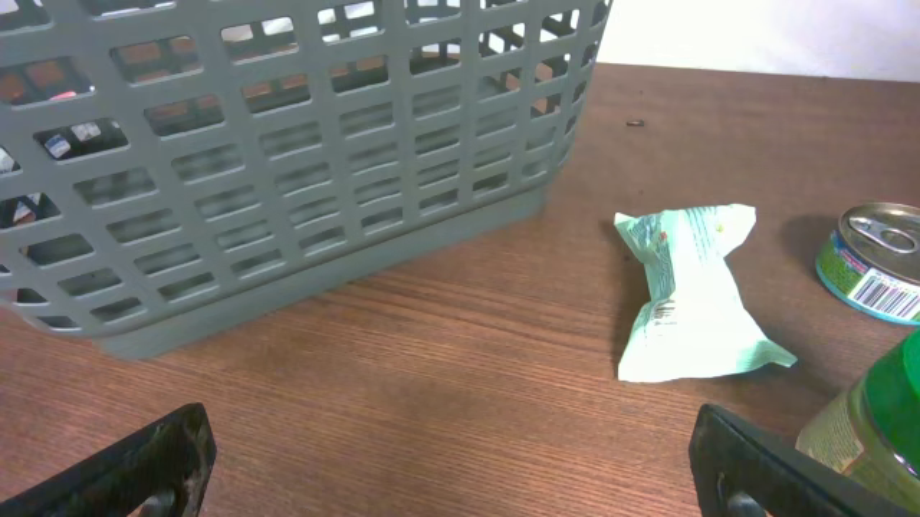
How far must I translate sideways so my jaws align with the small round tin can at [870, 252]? right 24.2 cm
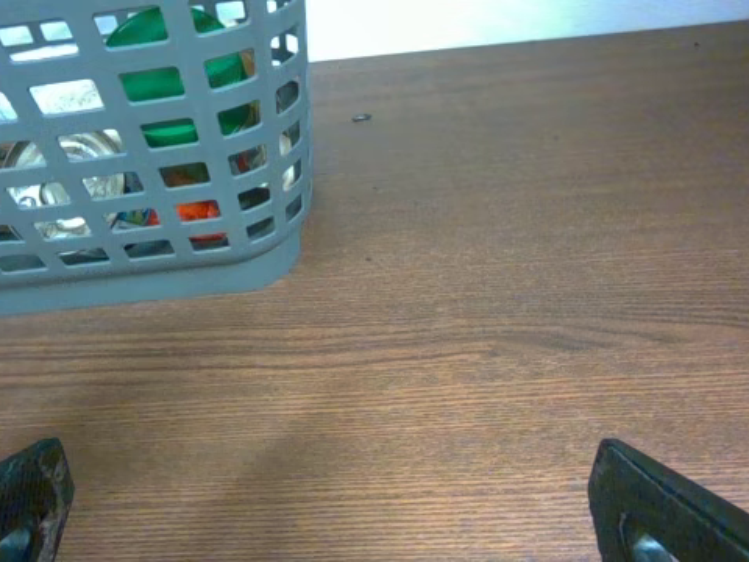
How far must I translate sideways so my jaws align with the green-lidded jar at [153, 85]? left 8.0 cm
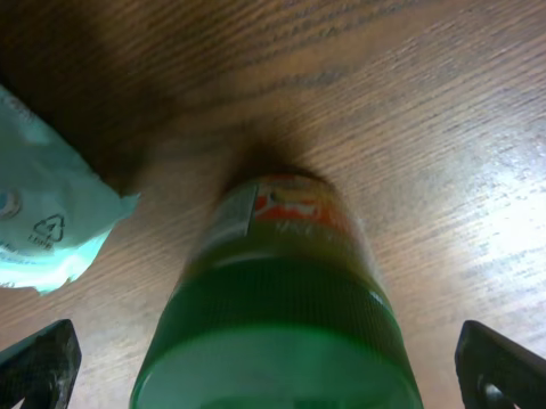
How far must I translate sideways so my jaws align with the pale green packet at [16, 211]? left 8.1 cm
